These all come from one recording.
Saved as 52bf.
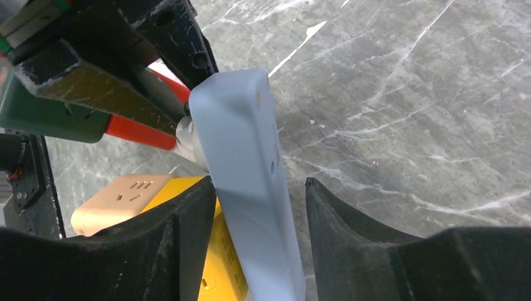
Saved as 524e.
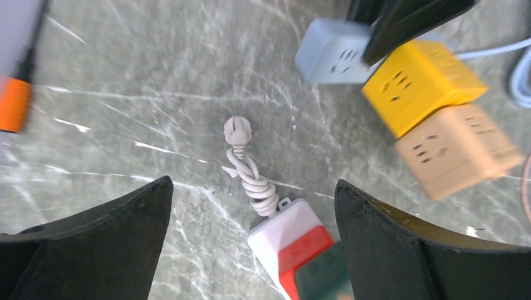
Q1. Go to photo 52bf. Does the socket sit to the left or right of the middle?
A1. left

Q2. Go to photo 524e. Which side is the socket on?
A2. right

